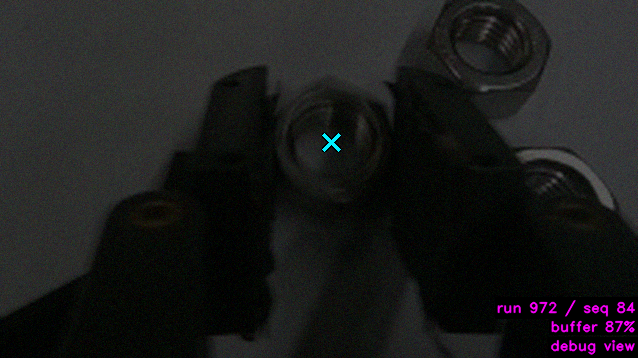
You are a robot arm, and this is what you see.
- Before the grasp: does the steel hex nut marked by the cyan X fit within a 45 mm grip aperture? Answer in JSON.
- {"value": true}
